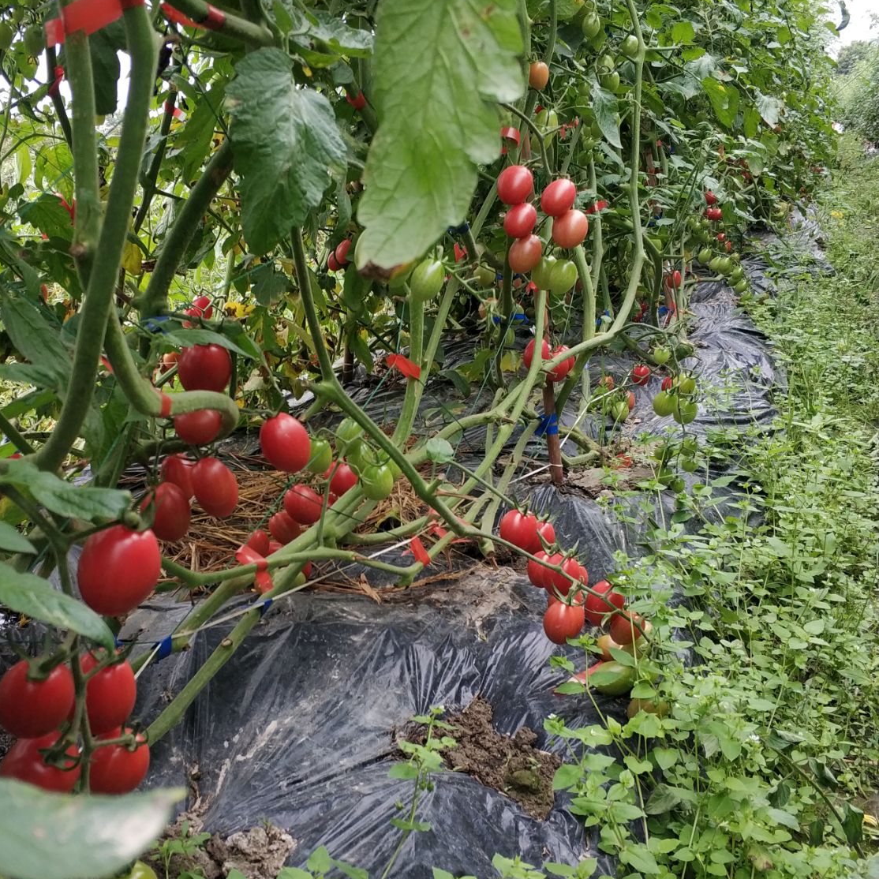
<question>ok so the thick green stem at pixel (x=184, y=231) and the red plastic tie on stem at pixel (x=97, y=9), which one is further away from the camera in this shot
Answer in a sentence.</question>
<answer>Given the thick green stem at pixel (x=184, y=231) and the red plastic tie on stem at pixel (x=97, y=9), the farther one from the lens is the thick green stem.</answer>
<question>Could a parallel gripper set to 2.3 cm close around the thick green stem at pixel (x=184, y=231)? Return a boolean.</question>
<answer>True</answer>
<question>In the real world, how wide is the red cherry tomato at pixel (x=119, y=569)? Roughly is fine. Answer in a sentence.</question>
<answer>Edge to edge, the red cherry tomato at pixel (x=119, y=569) spans 3 cm.</answer>
